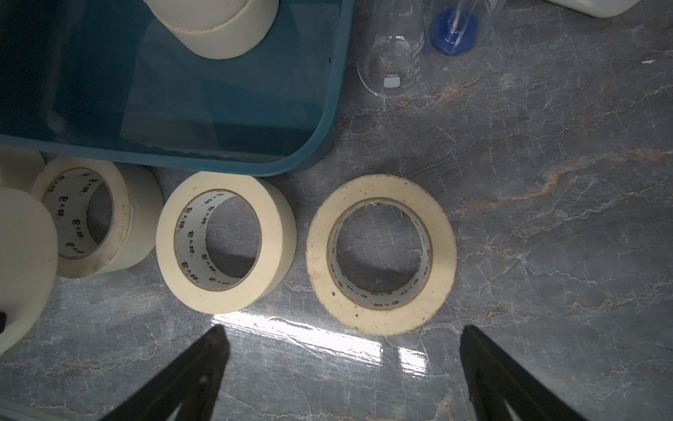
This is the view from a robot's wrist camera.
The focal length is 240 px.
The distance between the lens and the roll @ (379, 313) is 7 inches.
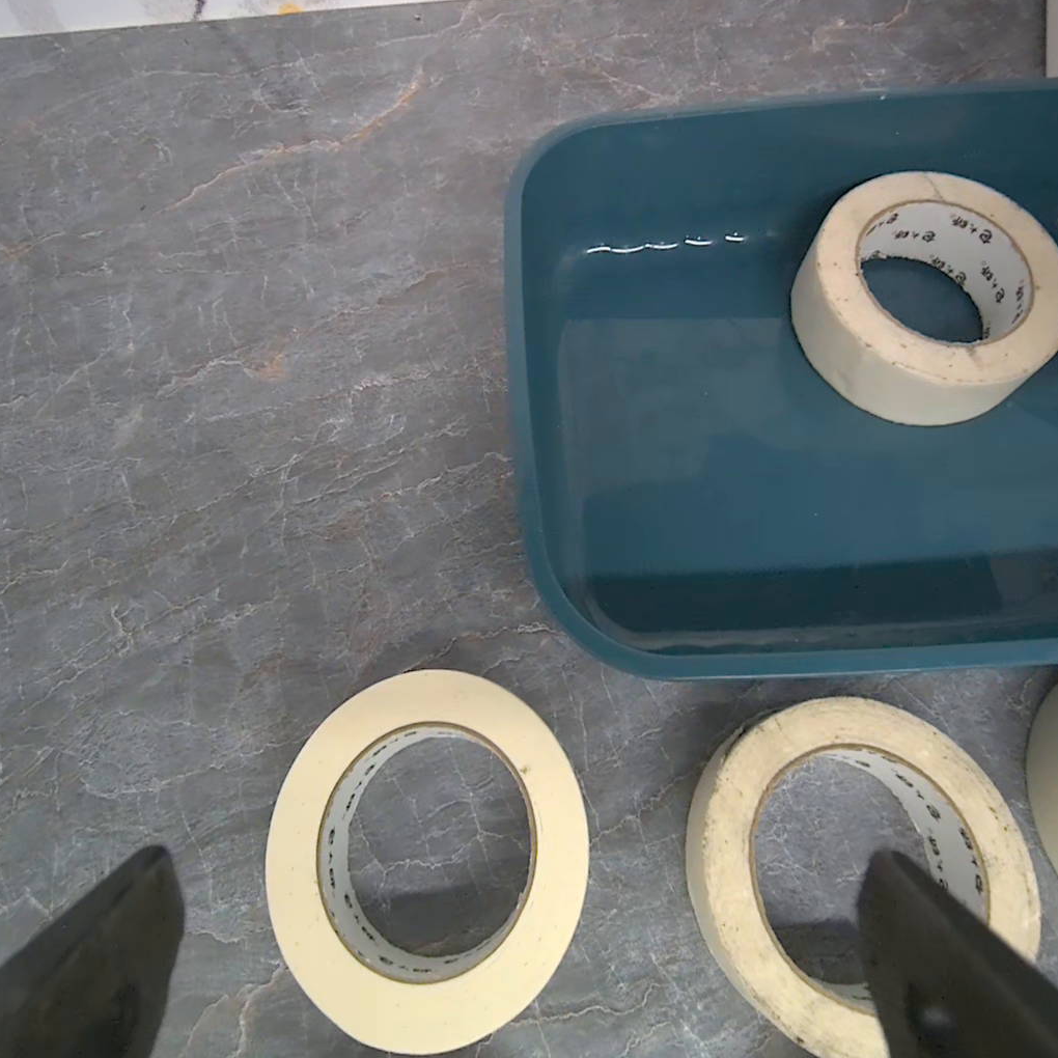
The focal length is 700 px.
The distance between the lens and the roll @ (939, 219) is 14 inches.
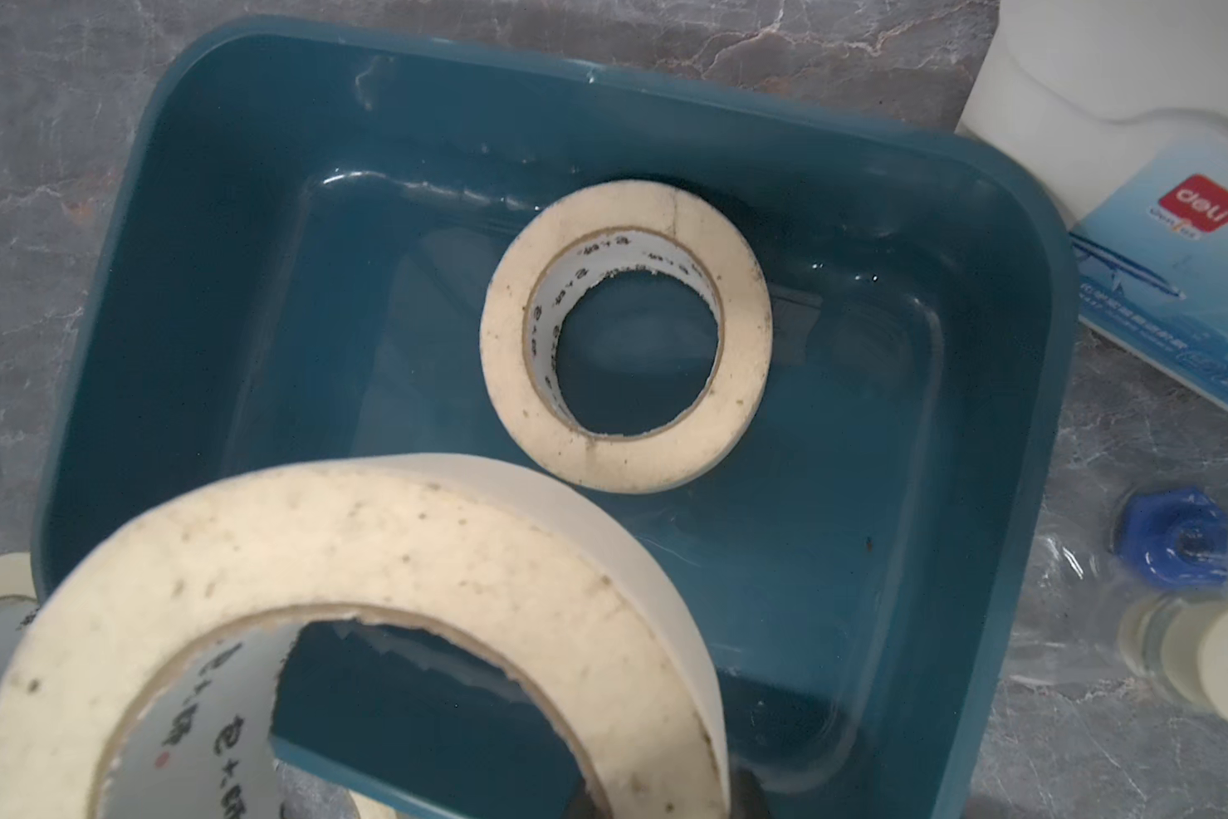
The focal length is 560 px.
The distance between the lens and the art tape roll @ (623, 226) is 9 inches.
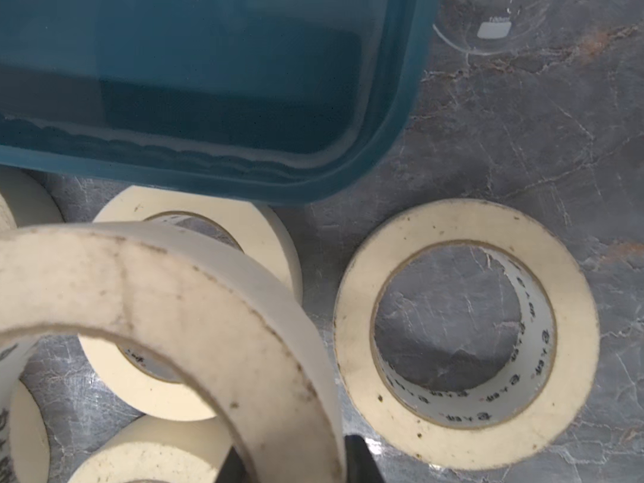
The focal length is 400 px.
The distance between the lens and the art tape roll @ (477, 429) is 7 inches.
